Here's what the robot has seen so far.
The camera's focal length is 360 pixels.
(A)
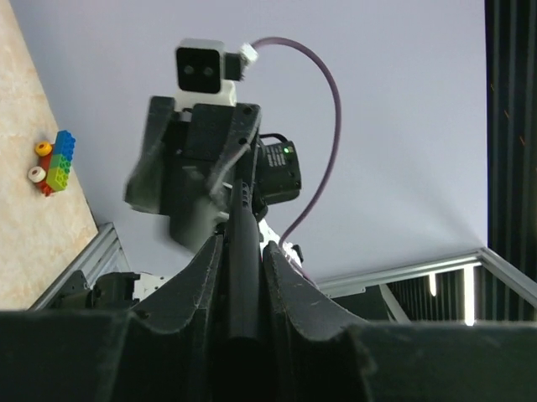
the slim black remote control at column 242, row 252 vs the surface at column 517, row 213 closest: slim black remote control at column 242, row 252
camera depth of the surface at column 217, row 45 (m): 0.31
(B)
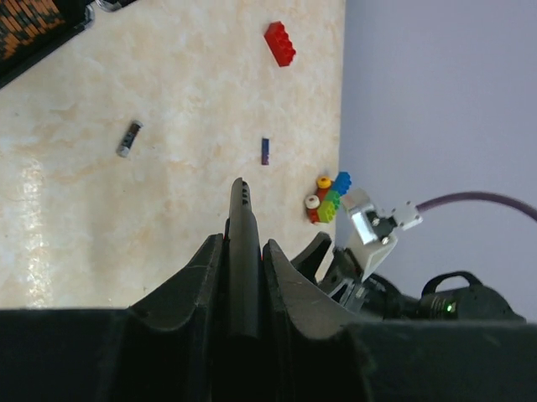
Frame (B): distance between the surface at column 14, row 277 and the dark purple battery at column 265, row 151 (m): 0.40
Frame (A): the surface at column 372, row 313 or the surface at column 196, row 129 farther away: surface at column 372, row 313
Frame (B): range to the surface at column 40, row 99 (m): 0.30
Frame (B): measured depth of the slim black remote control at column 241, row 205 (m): 0.17
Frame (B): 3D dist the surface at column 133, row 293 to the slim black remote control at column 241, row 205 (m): 0.29
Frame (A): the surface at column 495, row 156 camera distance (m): 2.69
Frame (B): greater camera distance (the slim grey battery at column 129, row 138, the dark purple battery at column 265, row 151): dark purple battery
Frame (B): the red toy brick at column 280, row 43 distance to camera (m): 0.58
